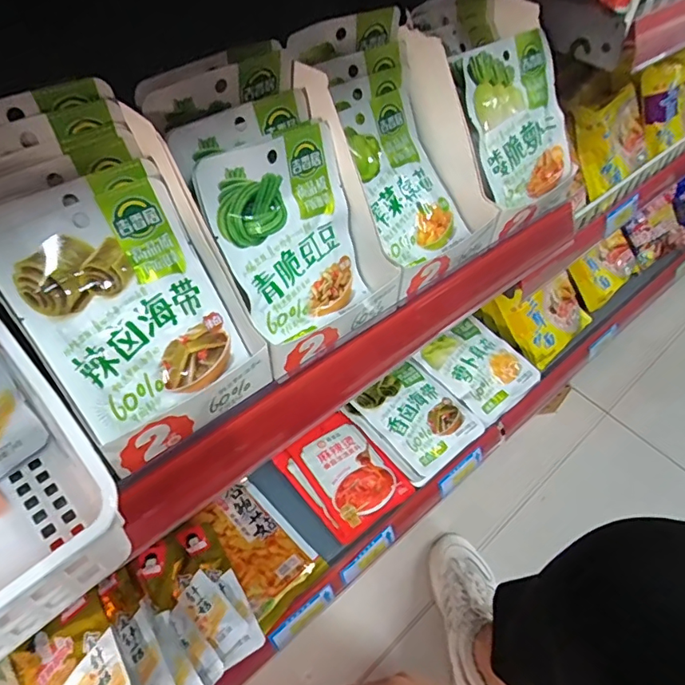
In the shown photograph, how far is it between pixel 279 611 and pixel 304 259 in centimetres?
44.7

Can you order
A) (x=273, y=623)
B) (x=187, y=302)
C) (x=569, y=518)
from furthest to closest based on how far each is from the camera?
1. (x=569, y=518)
2. (x=273, y=623)
3. (x=187, y=302)

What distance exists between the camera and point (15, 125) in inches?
11.14

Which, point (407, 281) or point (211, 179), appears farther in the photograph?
point (407, 281)

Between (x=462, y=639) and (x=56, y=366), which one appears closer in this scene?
(x=56, y=366)

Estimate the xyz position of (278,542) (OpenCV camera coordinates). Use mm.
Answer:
(-81, 252, 642)

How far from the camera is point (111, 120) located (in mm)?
308

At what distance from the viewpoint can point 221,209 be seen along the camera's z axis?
321 mm

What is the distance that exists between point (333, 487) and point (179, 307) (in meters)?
0.432

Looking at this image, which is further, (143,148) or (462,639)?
(462,639)

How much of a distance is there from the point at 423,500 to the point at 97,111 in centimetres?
59.8

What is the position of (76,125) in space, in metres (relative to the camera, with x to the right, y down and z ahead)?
(-0.156, -0.127, 0.299)

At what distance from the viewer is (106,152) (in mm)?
312

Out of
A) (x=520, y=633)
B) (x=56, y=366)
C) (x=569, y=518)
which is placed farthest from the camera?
(x=569, y=518)

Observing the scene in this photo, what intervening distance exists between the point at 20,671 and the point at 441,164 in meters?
0.631

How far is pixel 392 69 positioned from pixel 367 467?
498 millimetres

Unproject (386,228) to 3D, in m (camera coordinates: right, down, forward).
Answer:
(0.036, -0.092, 0.412)

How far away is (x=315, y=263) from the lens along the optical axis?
0.370 metres

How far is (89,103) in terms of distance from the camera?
0.297m

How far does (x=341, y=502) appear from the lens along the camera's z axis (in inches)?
26.78

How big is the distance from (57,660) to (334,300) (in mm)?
445

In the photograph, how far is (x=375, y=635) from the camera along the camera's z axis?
0.763 meters

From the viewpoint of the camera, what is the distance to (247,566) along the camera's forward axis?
0.615 metres
